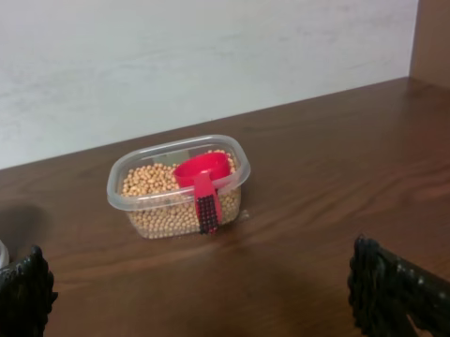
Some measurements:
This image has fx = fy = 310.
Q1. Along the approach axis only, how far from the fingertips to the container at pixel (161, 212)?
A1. In the gripper's forward direction, the gap from the tips to the container at pixel (161, 212) measures 20.2 centimetres.

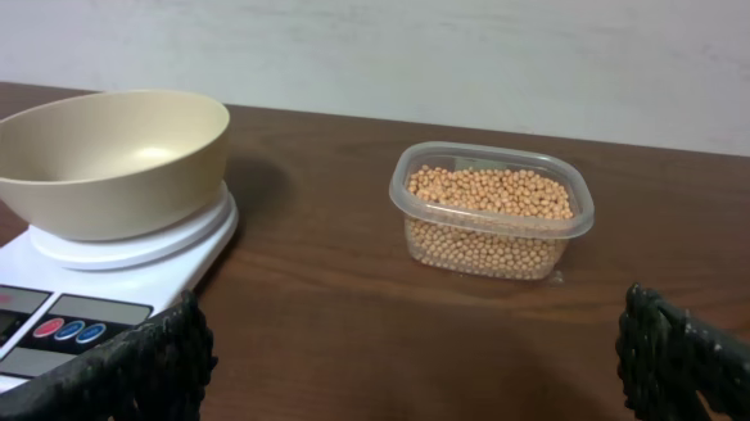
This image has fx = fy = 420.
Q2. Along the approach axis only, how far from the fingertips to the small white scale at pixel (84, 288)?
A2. In the gripper's forward direction, the gap from the tips to the small white scale measures 16.2 centimetres.

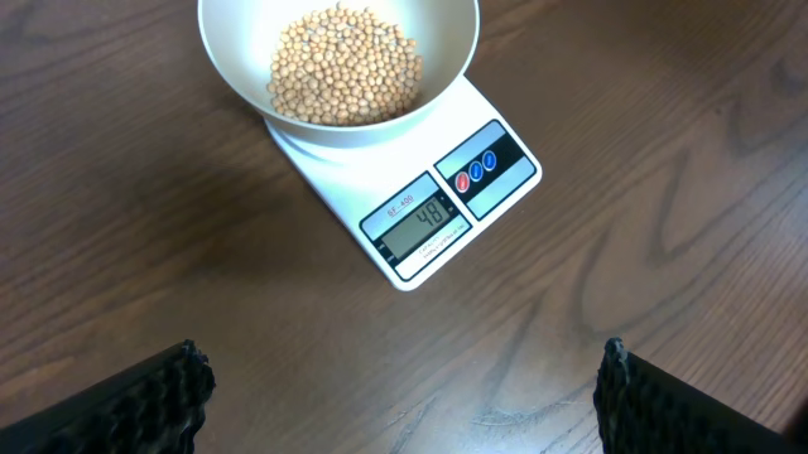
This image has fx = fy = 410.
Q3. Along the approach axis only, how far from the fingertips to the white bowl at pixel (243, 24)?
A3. In the gripper's forward direction, the gap from the tips to the white bowl measures 23.0 centimetres.

